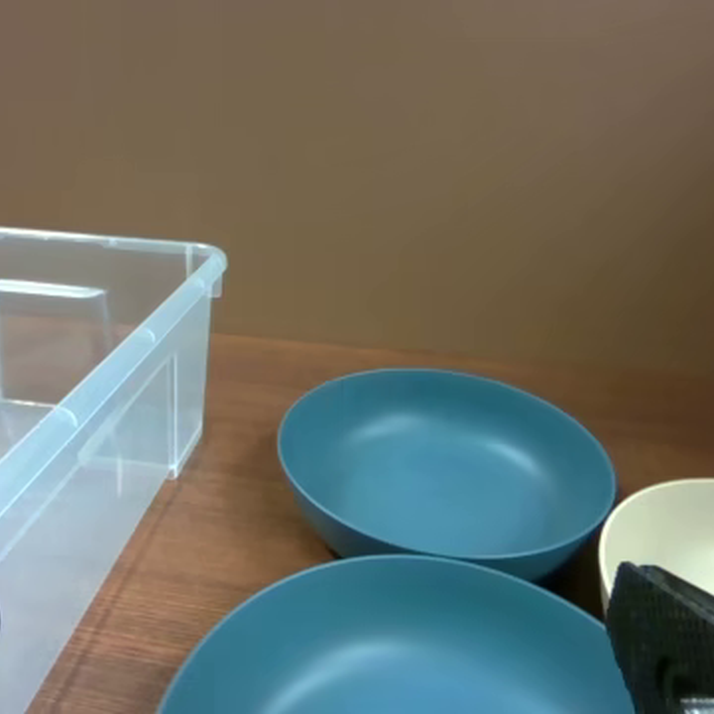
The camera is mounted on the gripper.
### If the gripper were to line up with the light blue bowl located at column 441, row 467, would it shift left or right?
Aligning the TCP with the light blue bowl located at column 441, row 467 requires a shift to the right.

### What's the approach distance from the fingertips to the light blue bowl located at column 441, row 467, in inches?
The forward offset of the light blue bowl located at column 441, row 467 from the gripper's fingertips along the tool axis is 11.9 in.

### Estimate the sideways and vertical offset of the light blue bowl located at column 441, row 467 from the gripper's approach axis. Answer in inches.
To line the gripper up with the light blue bowl located at column 441, row 467 in its own frame, it should move 3.2 in right and 7.3 in down.

